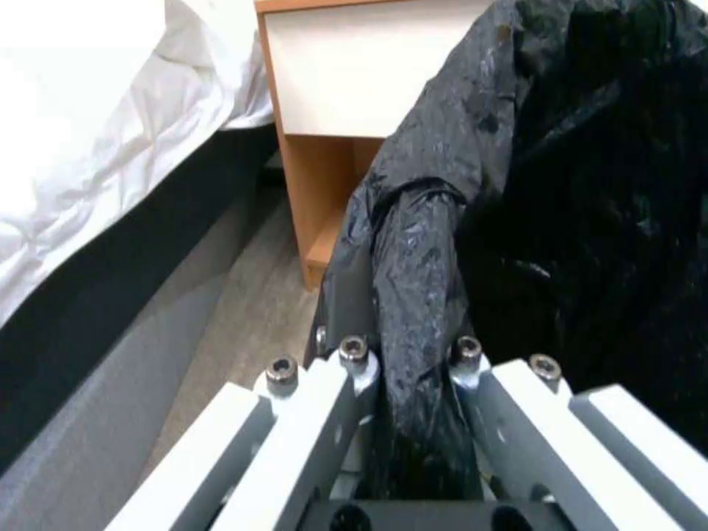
What's the camera depth reading for point (x=625, y=96), in cm?
15.7 cm, roughly.

What's the depth of point (x=265, y=481) in this frame, in cm?
6.4 cm.

Let me know the depth of point (x=250, y=80). [cm]
Depth: 61.3 cm.

Give the depth of point (x=139, y=389) relative to the camera. [cm]
About 53.8 cm from the camera.

